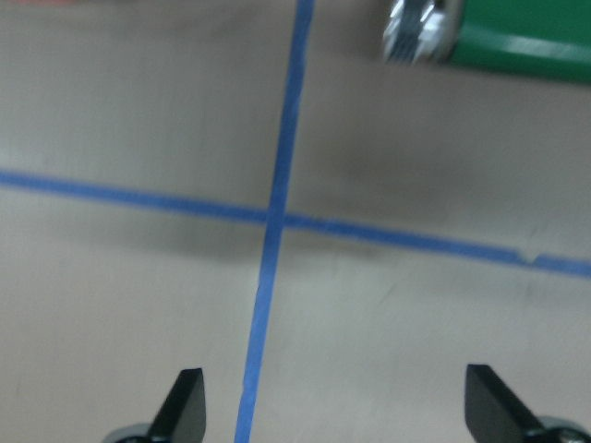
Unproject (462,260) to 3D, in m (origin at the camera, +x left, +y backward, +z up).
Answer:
(-0.100, -0.262, -0.023)

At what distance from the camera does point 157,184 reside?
26.4 cm

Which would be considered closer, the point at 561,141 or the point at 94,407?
the point at 561,141

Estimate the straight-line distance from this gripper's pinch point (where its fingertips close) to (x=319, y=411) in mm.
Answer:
136

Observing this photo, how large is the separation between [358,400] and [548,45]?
22.3 centimetres

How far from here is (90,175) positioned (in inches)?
10.44

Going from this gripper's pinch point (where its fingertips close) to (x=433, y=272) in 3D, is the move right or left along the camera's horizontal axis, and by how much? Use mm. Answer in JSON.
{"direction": "right", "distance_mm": 71}

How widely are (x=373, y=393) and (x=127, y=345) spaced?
163 mm

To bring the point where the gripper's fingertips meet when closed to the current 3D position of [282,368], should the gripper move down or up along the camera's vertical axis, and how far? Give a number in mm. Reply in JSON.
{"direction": "down", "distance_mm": 37}

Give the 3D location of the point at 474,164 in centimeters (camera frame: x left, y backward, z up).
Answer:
(-10.4, -25.3, 3.5)

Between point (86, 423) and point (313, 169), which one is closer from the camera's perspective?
point (313, 169)

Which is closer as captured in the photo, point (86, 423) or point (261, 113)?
point (261, 113)

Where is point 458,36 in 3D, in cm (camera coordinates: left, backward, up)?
(-6.7, -17.8, 7.8)

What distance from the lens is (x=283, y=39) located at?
24.9 centimetres

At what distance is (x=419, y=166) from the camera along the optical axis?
10.04 inches

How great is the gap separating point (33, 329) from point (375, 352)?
0.22 meters

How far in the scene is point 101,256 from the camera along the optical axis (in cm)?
27.2

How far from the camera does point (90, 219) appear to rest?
26.9 cm

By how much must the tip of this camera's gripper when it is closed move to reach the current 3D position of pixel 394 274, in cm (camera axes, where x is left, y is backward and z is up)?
(-4.7, -10.5, 2.6)

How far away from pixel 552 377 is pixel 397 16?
9.33 inches

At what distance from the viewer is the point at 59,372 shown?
0.28 m

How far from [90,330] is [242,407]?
0.365 feet

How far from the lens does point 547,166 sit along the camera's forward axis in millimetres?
251

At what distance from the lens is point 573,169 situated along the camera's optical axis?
0.25m

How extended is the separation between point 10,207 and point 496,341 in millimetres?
317
